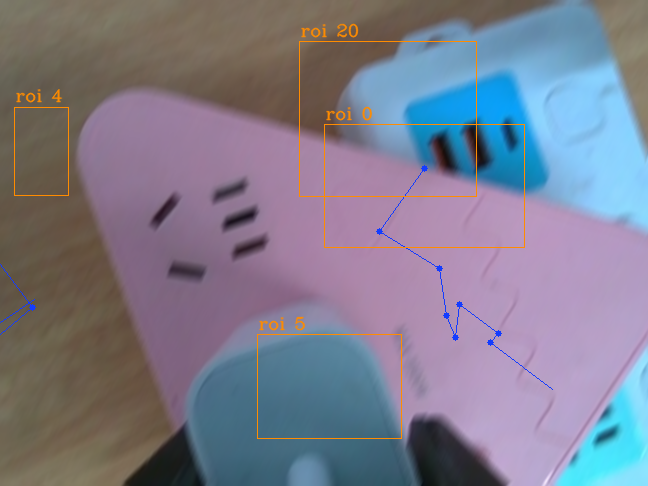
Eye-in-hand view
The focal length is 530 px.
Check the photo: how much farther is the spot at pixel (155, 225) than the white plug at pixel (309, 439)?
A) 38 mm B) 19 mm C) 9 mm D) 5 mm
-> A)
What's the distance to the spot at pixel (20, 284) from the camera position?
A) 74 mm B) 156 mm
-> B)
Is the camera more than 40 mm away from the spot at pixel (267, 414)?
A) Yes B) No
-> A)
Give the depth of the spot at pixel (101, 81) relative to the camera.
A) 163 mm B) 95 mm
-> A)
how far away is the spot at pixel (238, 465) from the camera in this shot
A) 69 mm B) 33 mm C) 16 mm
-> A)
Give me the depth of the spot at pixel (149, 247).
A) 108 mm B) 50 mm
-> A)
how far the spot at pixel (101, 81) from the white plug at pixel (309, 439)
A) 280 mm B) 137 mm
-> B)
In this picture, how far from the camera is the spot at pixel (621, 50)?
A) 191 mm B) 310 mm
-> A)
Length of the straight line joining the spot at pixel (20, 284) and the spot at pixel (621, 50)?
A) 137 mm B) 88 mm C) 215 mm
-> C)
